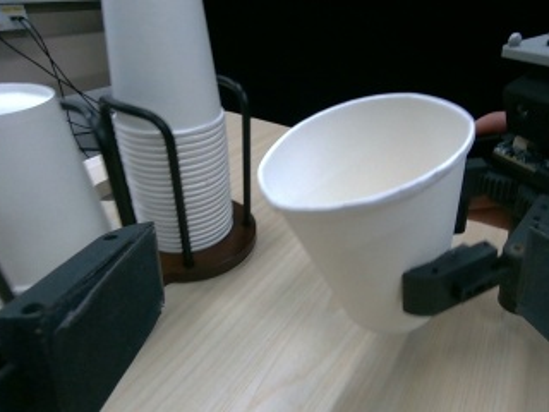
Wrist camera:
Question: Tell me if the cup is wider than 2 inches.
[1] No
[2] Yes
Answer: [2] Yes

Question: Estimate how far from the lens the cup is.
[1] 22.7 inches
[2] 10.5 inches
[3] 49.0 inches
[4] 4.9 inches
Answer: [4] 4.9 inches

